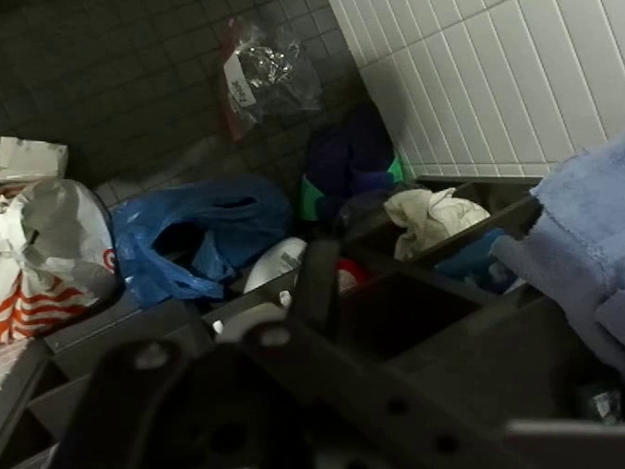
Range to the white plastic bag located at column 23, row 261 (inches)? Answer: 41.1 inches
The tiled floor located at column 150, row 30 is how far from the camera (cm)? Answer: 136.4 centimetres
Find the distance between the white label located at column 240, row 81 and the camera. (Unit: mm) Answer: 1330 millimetres
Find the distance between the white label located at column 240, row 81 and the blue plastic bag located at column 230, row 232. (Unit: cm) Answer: 30.4 centimetres
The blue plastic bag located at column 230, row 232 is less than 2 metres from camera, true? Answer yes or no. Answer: Yes
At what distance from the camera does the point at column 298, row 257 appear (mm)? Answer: 1236 millimetres
